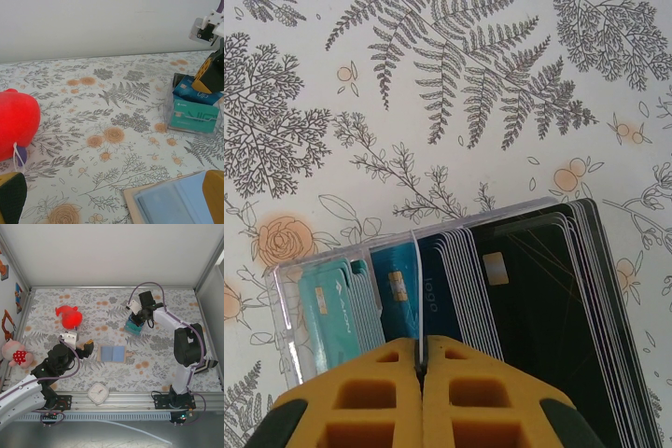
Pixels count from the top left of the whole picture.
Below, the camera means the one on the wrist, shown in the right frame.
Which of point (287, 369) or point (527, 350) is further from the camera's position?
point (287, 369)

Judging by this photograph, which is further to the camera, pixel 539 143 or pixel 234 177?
pixel 539 143

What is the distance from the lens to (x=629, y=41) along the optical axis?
209 mm

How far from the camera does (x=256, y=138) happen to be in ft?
0.565

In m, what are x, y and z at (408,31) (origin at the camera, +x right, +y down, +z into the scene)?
(-0.020, -0.101, 0.190)

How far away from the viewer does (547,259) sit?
4.52 inches

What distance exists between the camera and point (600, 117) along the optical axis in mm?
202

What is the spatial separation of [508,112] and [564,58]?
4.5cm

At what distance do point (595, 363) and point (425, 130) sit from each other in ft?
0.423

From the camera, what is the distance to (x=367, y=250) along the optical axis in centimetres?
12.6

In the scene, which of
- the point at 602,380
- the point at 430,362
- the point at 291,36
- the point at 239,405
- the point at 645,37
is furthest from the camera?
the point at 645,37

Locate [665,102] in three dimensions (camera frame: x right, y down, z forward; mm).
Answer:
(119, -67, 209)

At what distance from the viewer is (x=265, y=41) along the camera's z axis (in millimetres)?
177

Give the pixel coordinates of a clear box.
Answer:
[291,313]

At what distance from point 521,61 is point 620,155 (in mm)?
73

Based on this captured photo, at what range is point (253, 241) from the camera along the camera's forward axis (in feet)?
0.550

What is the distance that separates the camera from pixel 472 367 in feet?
0.247

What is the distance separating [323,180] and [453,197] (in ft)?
0.213
